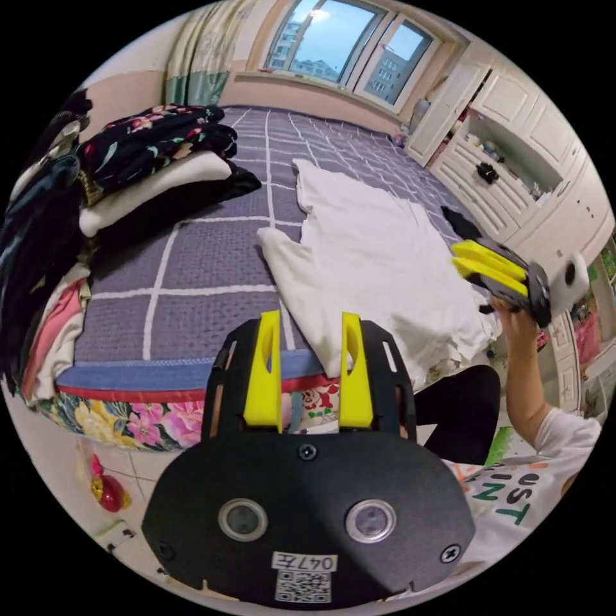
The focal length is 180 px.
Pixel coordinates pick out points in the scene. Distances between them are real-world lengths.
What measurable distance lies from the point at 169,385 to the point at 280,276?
270 millimetres

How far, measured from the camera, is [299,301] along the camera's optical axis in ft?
1.09

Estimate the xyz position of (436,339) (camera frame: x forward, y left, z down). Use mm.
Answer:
(423, -346, 73)

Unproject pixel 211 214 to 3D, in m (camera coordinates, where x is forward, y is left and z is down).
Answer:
(0.373, 0.249, -0.245)

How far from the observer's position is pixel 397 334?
1.248 ft

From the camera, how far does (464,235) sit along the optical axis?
3.075 feet

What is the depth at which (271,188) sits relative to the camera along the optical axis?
48.4 cm

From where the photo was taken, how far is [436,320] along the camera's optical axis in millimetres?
454

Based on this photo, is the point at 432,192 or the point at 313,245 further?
the point at 432,192

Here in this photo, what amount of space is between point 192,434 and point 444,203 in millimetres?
2129

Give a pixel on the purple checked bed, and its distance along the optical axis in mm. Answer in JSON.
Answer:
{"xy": [212, 256], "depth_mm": 326}

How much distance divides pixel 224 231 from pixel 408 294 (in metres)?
0.50

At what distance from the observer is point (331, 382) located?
0.974ft

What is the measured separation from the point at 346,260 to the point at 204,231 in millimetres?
349

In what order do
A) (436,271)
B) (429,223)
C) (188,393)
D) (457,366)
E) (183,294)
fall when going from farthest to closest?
(429,223), (436,271), (457,366), (183,294), (188,393)

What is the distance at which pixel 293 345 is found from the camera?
0.30m

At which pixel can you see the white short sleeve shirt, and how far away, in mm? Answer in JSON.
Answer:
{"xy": [378, 256], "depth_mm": 495}

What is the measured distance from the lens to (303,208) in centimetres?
47.8

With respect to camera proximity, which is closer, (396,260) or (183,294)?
(183,294)
